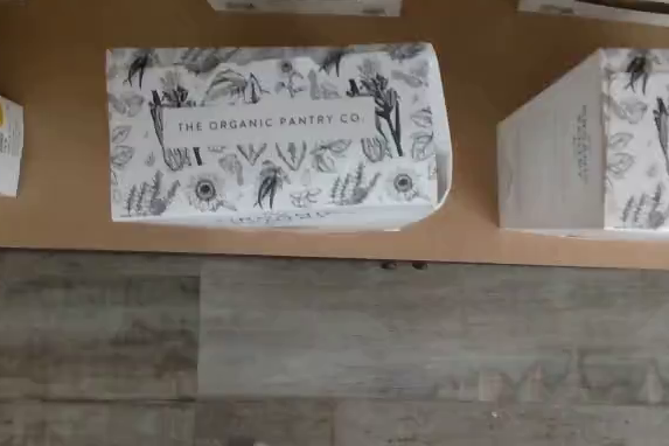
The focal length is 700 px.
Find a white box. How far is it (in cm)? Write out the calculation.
Position in the image: (234, 137)
Edges: (110, 142), (448, 135)
Span in pixels = sqrt((448 - 110)**2 + (142 - 135)**2) = 338 px
Physical span ~ 12.2 cm
Depth = focal length * physical span / span in pixels = 700 * 12.2 / 338 = 25.3 cm
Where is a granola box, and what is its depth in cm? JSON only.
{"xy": [586, 151], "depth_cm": 26.5}
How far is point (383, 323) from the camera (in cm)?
49.4
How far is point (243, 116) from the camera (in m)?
0.251
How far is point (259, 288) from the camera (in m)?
0.502
